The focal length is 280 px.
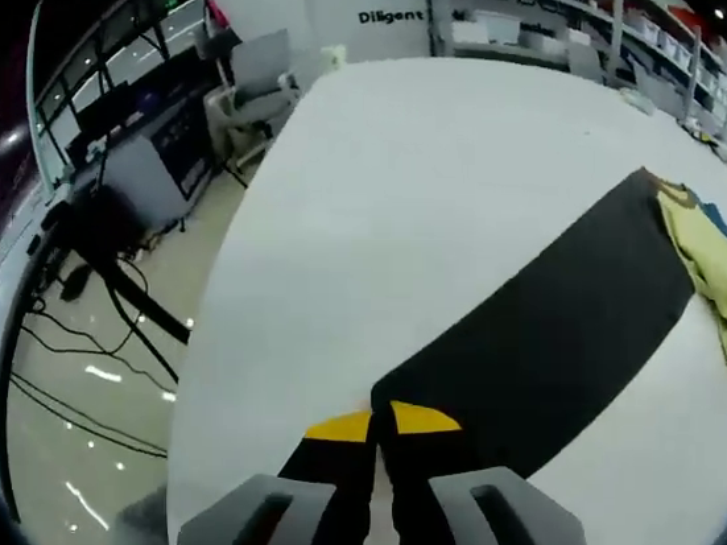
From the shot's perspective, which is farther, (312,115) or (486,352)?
(312,115)

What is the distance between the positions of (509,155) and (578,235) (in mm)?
144

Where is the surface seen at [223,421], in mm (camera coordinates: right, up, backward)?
(-90, -94, -143)

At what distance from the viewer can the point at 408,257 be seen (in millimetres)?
199

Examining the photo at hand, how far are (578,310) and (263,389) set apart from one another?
20.4 centimetres

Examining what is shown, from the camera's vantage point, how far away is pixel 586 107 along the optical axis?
0.391m

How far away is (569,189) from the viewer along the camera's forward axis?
0.224 metres

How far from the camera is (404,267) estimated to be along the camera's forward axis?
19.5 cm

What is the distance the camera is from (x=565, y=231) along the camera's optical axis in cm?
17.6

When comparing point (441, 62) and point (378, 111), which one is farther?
point (441, 62)

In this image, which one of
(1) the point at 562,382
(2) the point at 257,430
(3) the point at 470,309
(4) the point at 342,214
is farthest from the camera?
(4) the point at 342,214

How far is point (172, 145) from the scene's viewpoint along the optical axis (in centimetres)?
136.8

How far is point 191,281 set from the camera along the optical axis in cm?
132.0

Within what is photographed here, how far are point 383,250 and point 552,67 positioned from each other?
2.556 meters

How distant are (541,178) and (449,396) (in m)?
0.243

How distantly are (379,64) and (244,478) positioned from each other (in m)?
0.930

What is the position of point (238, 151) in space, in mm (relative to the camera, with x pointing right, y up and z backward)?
(-1053, 1010, -2015)

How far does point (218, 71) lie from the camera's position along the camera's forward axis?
1.574m

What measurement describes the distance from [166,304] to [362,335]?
5.067ft

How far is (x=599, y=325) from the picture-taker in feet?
0.420

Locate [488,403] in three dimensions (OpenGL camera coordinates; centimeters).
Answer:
(6.2, -6.6, -12.0)

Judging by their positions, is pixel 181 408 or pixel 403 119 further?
pixel 403 119

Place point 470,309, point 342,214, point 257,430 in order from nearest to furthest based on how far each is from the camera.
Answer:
point 257,430 < point 470,309 < point 342,214
